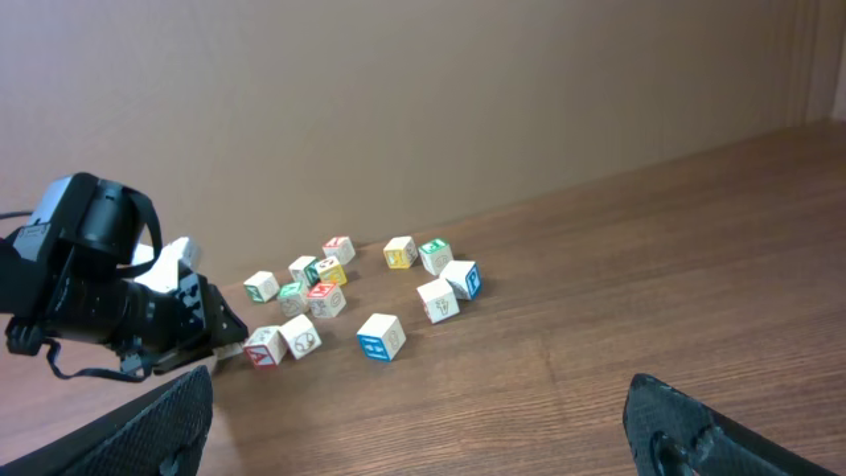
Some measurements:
Which way is the cream picture cube near (436, 291) from the gripper, left or right?
[A] left
[B] right
Answer: B
what depth is the cream picture cube near (436, 291) at
[A] 28.0 cm
[B] 42.3 cm
[C] 18.6 cm
Answer: B
